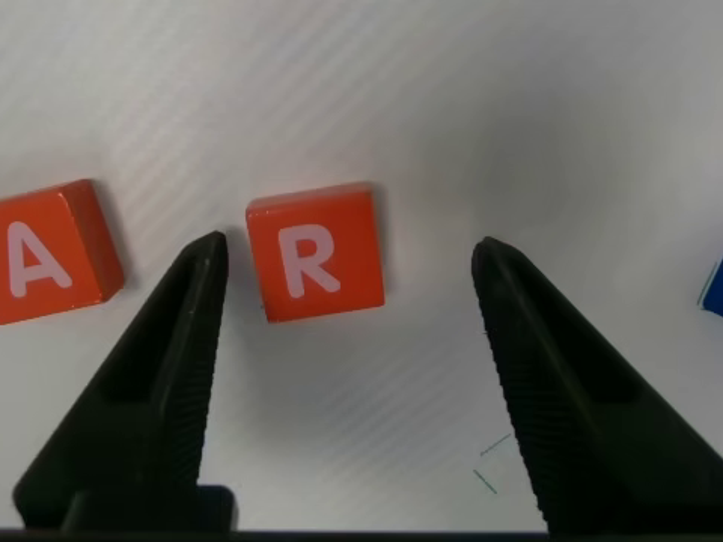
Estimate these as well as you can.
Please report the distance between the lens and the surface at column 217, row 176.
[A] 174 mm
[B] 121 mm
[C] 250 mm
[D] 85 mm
B
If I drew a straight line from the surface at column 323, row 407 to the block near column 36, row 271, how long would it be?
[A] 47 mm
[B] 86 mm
B
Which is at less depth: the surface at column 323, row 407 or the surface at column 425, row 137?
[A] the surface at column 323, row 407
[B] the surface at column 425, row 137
B
